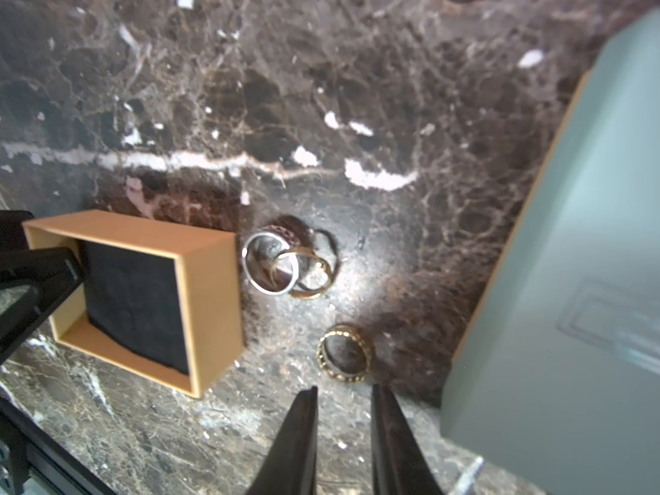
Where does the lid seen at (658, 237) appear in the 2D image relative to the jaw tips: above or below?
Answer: Above.
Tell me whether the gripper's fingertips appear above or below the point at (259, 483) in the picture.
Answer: Above.
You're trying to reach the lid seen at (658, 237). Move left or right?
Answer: Right.
